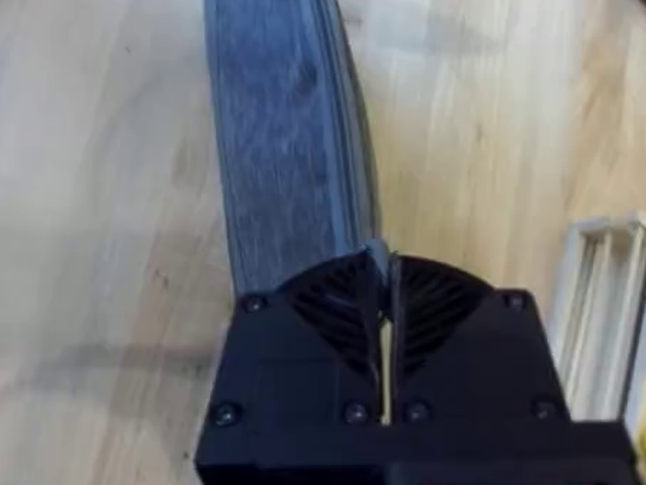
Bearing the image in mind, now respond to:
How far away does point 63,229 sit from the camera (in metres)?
0.30

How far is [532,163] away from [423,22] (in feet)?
0.43

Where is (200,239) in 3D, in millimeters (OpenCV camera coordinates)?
(-70, -2, 312)

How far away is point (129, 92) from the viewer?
31.2 cm

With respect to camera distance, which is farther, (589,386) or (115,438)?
(589,386)

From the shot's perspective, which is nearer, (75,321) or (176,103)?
(75,321)

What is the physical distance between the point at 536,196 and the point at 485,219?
49 millimetres

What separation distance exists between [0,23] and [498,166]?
31.4 centimetres

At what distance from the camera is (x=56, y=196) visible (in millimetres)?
297

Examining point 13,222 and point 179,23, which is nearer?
point 13,222

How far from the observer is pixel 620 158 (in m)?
0.40

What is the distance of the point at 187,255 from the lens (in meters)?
0.31

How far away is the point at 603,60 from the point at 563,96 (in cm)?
5.7

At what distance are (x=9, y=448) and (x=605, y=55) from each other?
484 millimetres

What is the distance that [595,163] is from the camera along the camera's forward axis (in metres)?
0.39

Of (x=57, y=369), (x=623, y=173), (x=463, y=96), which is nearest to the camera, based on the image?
(x=57, y=369)

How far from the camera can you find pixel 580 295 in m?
0.36

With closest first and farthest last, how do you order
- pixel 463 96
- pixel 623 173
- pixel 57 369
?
pixel 57 369
pixel 463 96
pixel 623 173

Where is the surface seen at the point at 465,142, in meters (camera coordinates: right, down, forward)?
(0.102, -0.072, 0.365)

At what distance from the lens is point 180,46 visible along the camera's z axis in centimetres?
32.3

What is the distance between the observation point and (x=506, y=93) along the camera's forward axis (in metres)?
0.38

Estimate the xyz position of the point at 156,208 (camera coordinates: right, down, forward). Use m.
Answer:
(-0.093, -0.020, 0.309)

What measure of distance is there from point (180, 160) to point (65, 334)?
0.365ft
